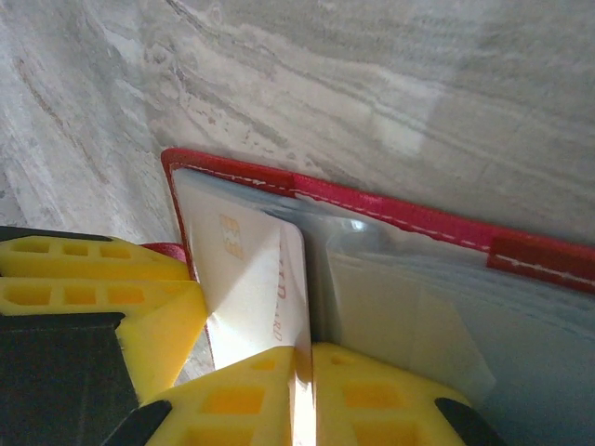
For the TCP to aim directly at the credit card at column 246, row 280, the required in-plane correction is 15 millimeters left and 15 millimeters up.
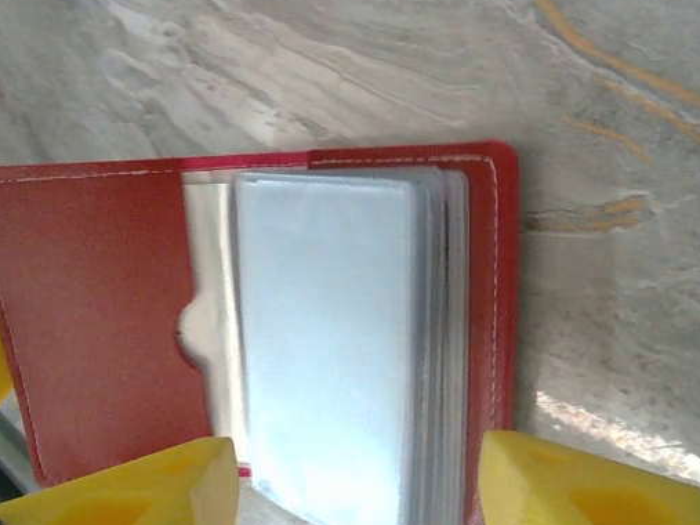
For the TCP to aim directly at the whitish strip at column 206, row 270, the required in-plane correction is 43 millimeters left and 1 millimeter up.
